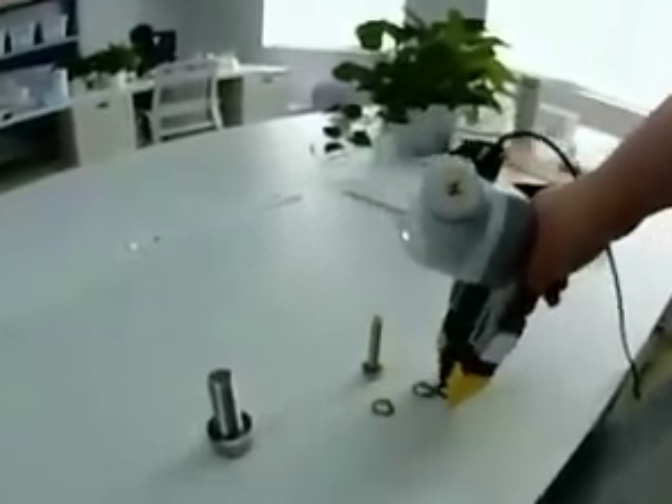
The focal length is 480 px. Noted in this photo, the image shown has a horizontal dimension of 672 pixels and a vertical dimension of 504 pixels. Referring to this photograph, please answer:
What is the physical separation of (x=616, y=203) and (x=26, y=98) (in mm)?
3812

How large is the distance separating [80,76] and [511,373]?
3.860m

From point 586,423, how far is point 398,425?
17.3 centimetres

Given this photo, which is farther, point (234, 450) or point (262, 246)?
point (262, 246)

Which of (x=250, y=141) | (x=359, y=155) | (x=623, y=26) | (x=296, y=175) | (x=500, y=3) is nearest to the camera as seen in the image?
(x=296, y=175)

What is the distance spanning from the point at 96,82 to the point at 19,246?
3.243 metres

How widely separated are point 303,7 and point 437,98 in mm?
3662

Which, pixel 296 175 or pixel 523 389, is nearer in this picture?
pixel 523 389

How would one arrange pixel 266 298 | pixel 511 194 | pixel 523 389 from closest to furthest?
1. pixel 511 194
2. pixel 523 389
3. pixel 266 298

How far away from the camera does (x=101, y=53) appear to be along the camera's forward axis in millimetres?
3207

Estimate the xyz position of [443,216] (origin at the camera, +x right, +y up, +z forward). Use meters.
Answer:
(0.063, 0.022, 0.280)

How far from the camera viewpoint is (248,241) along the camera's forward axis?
2.198ft

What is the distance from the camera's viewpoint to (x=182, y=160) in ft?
3.574

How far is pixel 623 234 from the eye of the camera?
0.288m

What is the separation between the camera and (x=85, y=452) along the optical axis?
32.4 centimetres

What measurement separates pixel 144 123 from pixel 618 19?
3.154 metres

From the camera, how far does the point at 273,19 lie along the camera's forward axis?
14.423 feet

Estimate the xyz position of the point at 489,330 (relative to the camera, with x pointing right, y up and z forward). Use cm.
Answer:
(10.8, -5.3, 32.4)

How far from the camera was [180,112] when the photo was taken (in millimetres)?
3255

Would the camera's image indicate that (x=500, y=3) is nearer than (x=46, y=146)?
Yes

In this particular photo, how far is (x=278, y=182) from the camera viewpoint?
91.0cm

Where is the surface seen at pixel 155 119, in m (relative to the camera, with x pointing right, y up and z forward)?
(-1.258, 0.983, 3.165)

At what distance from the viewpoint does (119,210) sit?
803mm
